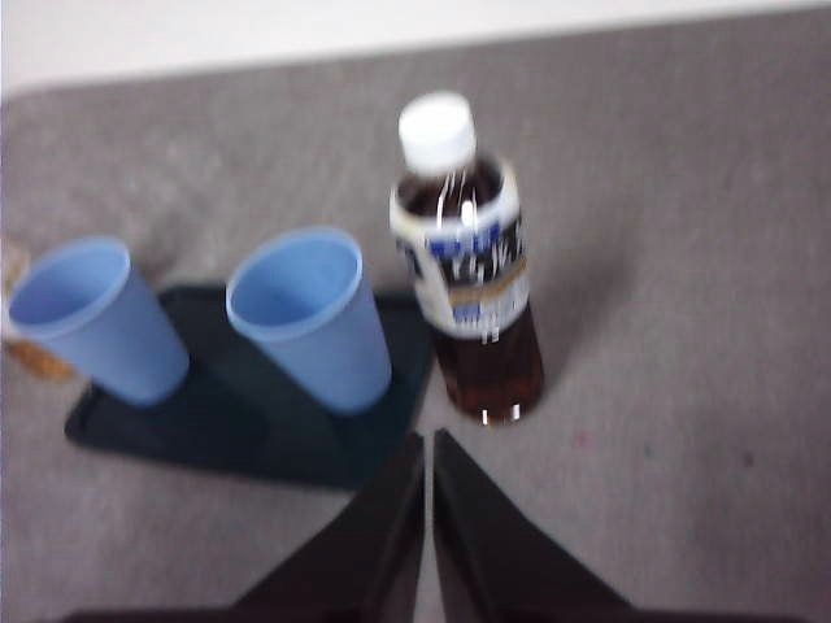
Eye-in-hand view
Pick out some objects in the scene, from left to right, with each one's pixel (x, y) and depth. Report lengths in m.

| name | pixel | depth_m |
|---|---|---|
| blue cup | [85, 301] | 0.420 |
| black tray | [234, 410] | 0.420 |
| blue cup | [304, 297] | 0.391 |
| dark brown bottle | [456, 221] | 0.250 |

